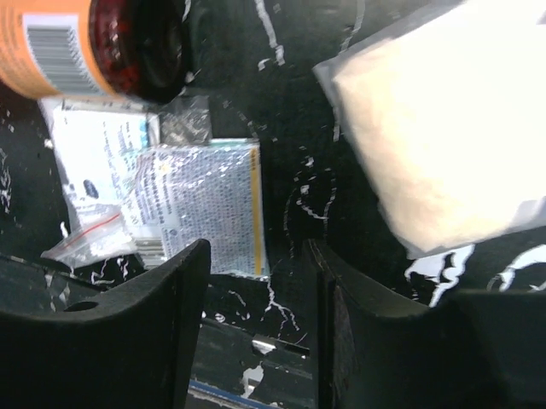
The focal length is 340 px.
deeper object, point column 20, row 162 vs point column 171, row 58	Point column 20, row 162
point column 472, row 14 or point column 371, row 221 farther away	Point column 371, row 221
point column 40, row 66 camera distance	0.117 m
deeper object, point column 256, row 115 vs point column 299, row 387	Point column 299, row 387
